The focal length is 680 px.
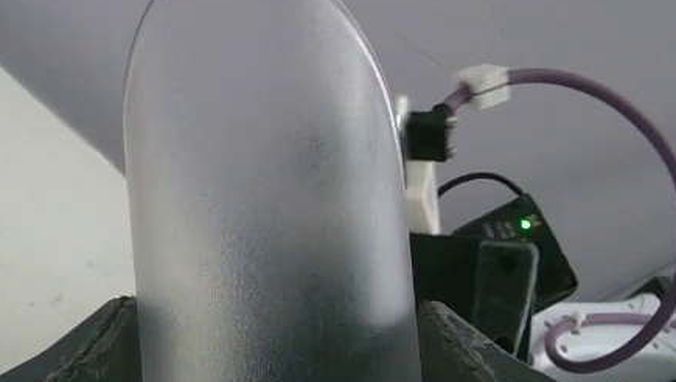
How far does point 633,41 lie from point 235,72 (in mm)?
659

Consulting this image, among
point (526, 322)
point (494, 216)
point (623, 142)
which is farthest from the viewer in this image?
point (623, 142)

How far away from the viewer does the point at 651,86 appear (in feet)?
2.378

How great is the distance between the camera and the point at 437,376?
0.129m

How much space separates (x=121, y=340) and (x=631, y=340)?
0.454m

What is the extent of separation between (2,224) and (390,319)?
484mm

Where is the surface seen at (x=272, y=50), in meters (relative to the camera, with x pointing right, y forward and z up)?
(-0.013, 0.132, 0.027)

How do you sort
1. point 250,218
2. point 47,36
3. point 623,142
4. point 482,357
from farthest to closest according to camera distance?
point 623,142 → point 47,36 → point 250,218 → point 482,357

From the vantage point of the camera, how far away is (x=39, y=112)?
2.134 ft

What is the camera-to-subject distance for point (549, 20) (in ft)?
2.271

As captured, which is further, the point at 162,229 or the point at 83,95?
the point at 83,95

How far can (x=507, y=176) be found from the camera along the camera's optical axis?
78.5 cm

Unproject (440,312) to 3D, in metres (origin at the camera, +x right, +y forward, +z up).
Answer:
(0.020, 0.134, -0.024)

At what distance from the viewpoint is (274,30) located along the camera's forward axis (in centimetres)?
13.2

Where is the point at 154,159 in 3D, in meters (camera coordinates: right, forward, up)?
(-0.038, 0.136, 0.006)

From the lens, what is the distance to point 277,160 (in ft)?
0.426

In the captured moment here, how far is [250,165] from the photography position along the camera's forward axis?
5.11 inches

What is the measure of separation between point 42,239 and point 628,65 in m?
0.591

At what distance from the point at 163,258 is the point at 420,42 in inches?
23.93

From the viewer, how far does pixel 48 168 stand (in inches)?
24.11

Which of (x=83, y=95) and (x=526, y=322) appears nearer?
(x=526, y=322)
